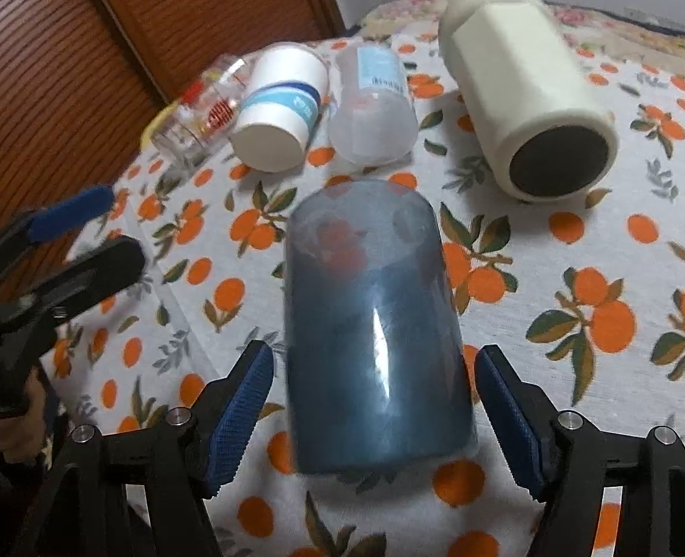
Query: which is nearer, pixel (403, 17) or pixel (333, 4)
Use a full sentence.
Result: Between pixel (403, 17) and pixel (333, 4), the one closer to the camera is pixel (403, 17).
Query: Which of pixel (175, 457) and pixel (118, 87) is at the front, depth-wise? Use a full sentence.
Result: Between pixel (175, 457) and pixel (118, 87), the lens is nearest to pixel (175, 457).
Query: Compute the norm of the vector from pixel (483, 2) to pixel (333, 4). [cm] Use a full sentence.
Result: A string stretched from pixel (483, 2) to pixel (333, 4) would measure 234.6 centimeters.
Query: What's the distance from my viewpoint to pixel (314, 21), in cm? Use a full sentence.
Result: Pixel (314, 21) has a depth from the camera of 105.2 centimeters.
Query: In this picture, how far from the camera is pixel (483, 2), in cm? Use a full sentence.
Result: Looking through the camera, pixel (483, 2) is about 15.4 centimeters away.
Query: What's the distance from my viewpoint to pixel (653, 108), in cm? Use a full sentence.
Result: The camera depth at pixel (653, 108) is 17.4 centimeters.
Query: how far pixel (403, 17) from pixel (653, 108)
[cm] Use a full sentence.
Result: The straight-line distance between pixel (403, 17) and pixel (653, 108) is 105.9 centimeters.
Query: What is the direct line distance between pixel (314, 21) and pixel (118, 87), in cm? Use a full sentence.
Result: Measured in 3D, the distance from pixel (314, 21) to pixel (118, 87) is 77.9 centimeters.
